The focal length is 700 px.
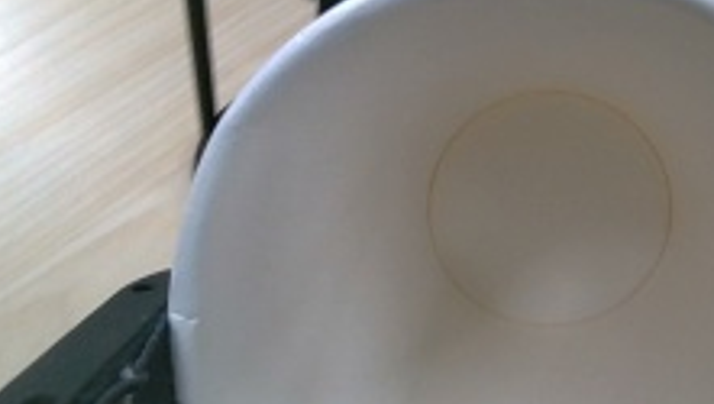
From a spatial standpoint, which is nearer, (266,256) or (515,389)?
(266,256)

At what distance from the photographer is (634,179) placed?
0.116 meters

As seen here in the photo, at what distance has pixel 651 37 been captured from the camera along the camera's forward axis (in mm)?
75

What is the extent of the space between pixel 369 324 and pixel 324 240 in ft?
0.061

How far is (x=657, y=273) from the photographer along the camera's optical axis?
0.117 m

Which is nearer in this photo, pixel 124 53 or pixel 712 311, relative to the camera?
pixel 712 311

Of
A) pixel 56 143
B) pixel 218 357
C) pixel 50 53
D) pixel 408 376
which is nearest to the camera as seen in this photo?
pixel 218 357

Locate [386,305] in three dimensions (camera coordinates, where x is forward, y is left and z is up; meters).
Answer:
(0.113, -0.005, -0.017)

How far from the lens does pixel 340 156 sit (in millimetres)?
93

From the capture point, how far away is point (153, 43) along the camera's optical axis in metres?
0.345

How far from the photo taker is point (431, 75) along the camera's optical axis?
92 mm

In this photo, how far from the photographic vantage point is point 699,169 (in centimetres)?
9.6

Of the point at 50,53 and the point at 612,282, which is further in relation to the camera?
the point at 50,53

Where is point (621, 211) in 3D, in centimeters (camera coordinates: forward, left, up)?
(11.9, -4.7, -0.2)

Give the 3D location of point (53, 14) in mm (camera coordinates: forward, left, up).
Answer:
(349, 139, 86)

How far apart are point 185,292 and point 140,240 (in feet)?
0.677

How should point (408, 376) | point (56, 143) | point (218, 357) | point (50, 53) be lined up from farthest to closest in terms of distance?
1. point (50, 53)
2. point (56, 143)
3. point (408, 376)
4. point (218, 357)

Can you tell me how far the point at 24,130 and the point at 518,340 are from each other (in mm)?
248

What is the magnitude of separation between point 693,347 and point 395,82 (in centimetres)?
5.9

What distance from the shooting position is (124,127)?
12.23 inches

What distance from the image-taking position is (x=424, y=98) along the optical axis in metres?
0.097
